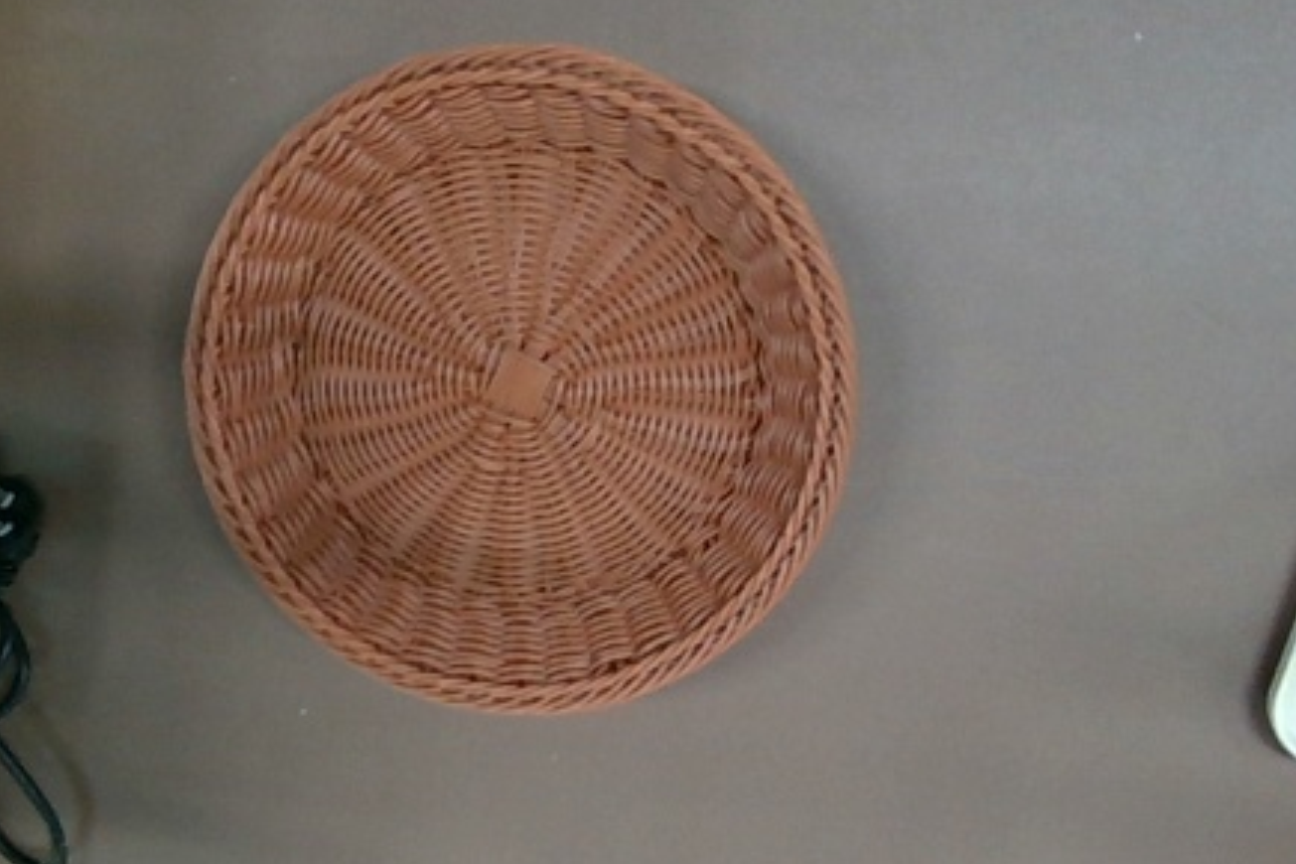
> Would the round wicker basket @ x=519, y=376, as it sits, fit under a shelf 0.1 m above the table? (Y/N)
Y.
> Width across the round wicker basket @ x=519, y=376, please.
0.290 m.
